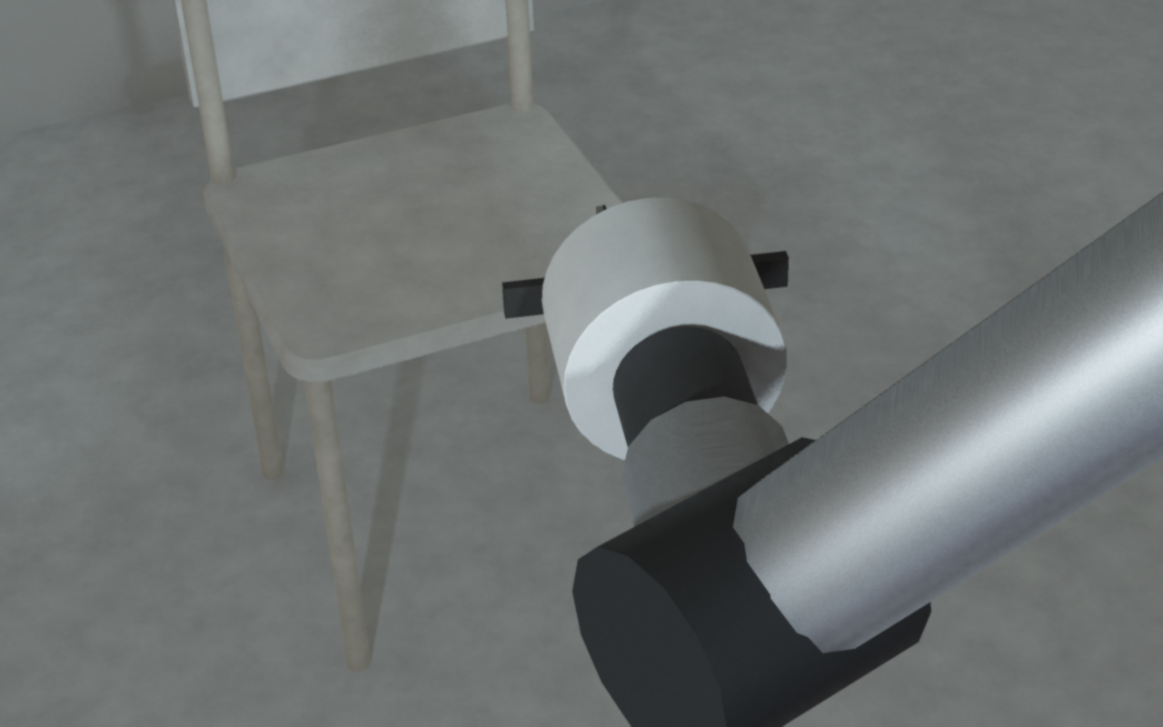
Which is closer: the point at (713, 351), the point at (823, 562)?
The point at (823, 562)
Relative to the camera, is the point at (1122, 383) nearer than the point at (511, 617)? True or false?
True
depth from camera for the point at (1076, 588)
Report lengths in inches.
Approximately 94.5 inches
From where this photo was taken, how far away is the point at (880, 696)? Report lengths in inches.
Approximately 89.4 inches
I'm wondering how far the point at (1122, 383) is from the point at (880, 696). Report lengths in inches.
Approximately 70.9 inches
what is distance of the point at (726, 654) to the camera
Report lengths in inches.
Approximately 23.1 inches
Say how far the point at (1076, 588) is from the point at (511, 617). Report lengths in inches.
Approximately 27.0 inches
